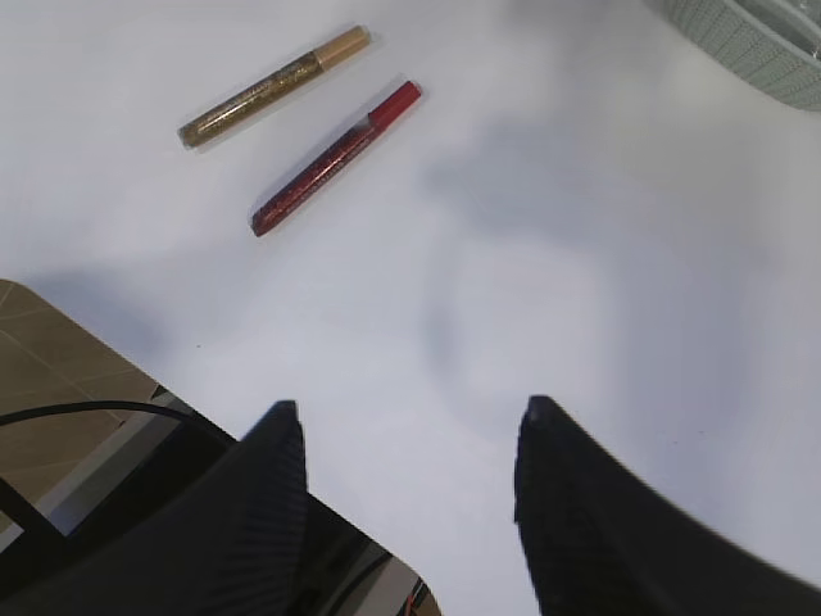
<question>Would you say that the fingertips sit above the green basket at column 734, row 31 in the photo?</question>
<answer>No.</answer>
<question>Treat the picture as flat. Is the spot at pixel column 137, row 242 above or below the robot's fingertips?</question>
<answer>Above.</answer>
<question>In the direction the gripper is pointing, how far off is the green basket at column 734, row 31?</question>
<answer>22cm.</answer>
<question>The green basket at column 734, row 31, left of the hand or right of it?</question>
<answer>Right.</answer>
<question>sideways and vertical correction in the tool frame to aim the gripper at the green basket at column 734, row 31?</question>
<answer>Right by 16cm, up by 6cm.</answer>
